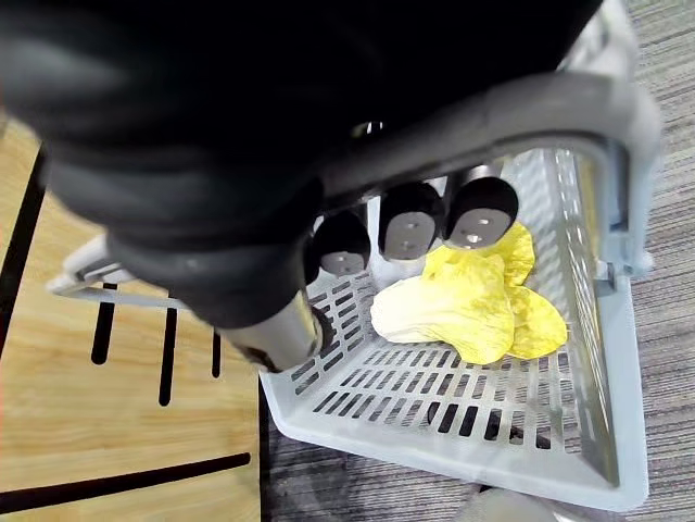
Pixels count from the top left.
### Range to pixel (482, 376)?
(1) 31 cm (2) 10 cm (3) 18 cm
(1) 31 cm

### How far away from the viewer does pixel (196, 281) sit?
(1) 3 cm (2) 12 cm (3) 6 cm (4) 2 cm
(3) 6 cm

### Is it more than 16 cm from the camera to pixel (607, 231)?
(1) Yes (2) No
(2) No

